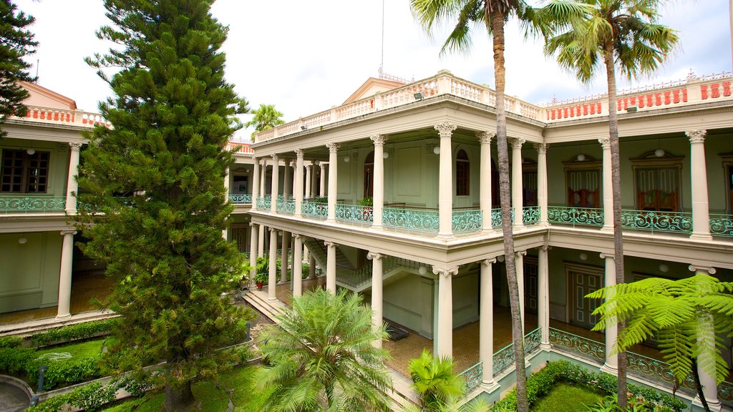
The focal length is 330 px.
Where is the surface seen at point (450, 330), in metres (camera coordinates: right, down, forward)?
(2.35, 3.49, 9.16)

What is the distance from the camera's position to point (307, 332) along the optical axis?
6.57 m

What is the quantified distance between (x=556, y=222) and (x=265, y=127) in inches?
892

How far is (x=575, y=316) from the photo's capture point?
48.1 feet

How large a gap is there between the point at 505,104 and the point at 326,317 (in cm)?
934

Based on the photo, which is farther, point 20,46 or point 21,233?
point 21,233

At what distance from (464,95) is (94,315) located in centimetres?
1823

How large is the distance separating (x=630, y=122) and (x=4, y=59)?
64.6ft

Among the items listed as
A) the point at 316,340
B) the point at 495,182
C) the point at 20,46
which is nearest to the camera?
the point at 316,340

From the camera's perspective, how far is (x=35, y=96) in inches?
699

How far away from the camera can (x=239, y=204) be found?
23203 millimetres

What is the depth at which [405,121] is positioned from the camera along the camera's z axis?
1004cm

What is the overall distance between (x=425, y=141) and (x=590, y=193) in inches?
302

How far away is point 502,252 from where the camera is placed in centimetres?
1076

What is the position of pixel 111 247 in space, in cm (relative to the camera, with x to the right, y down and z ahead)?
(-652, 105, 837)

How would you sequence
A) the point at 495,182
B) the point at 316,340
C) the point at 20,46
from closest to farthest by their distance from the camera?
1. the point at 316,340
2. the point at 20,46
3. the point at 495,182

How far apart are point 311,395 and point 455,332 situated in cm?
963

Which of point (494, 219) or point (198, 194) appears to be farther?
point (494, 219)

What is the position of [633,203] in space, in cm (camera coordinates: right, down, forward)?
(1043, -10, 1278)

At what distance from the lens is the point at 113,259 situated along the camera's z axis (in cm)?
833

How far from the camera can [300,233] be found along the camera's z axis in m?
15.2

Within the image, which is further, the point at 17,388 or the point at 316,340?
the point at 17,388

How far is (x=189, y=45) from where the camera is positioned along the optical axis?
29.1ft
